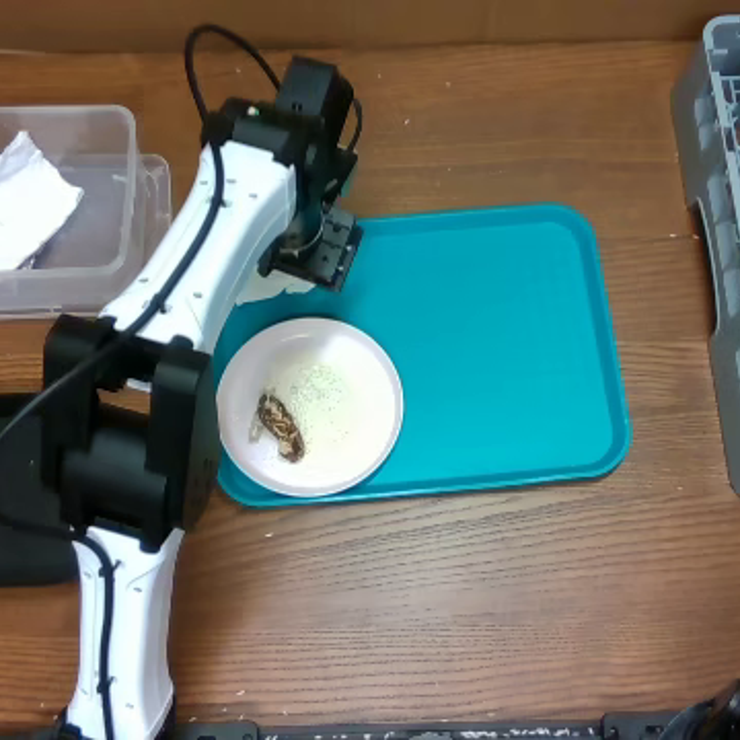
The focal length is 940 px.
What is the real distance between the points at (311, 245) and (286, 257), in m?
0.03
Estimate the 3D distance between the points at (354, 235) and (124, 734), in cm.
45.7
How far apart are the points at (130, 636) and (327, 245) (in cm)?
37.5
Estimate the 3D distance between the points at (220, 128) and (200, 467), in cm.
24.0
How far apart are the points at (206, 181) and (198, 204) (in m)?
0.02
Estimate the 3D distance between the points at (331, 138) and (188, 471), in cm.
33.1
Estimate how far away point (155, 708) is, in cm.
67.3
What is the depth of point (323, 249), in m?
0.83
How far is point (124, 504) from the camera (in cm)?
55.6
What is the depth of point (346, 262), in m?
0.85
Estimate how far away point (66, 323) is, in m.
0.53
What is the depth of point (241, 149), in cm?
63.3
